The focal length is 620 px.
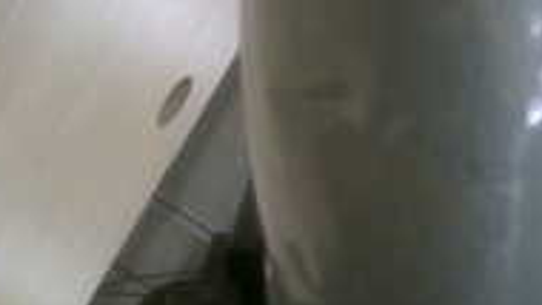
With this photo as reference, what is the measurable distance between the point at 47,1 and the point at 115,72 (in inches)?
3.49

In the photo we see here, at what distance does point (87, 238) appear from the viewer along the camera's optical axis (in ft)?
1.554

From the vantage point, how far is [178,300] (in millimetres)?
77

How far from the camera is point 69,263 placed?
0.473 metres

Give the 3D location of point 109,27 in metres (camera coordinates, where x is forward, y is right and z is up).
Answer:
(0.339, -0.084, 0.066)

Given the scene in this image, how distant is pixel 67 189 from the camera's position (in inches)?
15.86

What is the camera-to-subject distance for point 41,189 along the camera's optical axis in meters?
0.374

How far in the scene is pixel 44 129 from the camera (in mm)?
340

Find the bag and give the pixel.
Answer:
(474, 172)

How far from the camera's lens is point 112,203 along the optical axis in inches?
18.96

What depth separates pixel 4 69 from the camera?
0.944ft

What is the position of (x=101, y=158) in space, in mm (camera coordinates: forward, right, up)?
(416, -109, -4)
